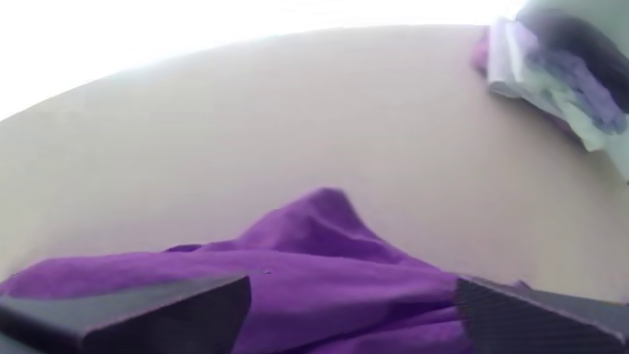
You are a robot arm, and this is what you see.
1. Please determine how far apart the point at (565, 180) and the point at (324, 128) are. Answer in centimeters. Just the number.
41.7
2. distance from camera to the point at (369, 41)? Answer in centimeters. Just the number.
55.0
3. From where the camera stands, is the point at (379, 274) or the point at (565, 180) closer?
point at (379, 274)
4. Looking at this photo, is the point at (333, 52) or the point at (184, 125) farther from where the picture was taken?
point at (333, 52)
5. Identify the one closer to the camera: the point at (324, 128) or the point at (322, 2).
point at (324, 128)
